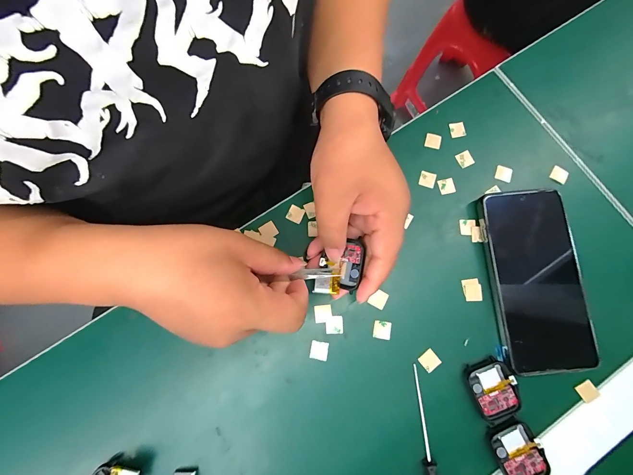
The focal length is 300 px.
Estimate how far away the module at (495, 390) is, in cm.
25.3
